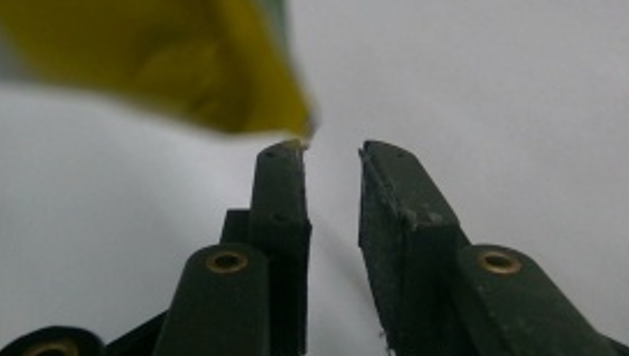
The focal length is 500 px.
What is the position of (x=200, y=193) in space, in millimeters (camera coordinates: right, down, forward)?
(-35, 4, 151)

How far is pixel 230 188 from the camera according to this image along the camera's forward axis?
0.150 meters

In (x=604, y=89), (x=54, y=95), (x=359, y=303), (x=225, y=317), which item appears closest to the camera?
(x=225, y=317)

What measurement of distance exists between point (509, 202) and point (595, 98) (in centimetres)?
4.4

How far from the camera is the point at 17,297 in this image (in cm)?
14.2

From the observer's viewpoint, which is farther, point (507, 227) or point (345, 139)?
point (345, 139)

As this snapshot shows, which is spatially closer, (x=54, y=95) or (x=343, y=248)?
(x=343, y=248)

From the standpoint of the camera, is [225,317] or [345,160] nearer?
[225,317]

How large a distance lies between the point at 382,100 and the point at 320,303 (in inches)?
2.70

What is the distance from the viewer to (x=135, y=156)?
0.541ft

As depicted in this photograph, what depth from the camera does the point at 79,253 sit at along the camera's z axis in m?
0.147

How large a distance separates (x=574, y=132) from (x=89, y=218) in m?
0.145

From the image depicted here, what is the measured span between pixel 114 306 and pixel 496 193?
0.349ft

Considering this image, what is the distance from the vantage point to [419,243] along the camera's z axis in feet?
0.241

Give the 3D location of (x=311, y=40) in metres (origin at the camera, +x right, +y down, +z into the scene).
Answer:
(-0.001, -0.050, 0.183)

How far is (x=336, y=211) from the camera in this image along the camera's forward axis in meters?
0.140

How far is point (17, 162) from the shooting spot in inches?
6.84

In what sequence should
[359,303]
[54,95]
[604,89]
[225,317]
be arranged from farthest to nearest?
[54,95], [604,89], [359,303], [225,317]

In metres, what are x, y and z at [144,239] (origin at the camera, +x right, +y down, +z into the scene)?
(-0.050, 0.018, 0.146)

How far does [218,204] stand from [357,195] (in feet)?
0.134

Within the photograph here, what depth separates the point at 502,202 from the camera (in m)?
0.133

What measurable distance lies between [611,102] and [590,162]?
0.076ft

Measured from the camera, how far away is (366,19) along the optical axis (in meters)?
0.184
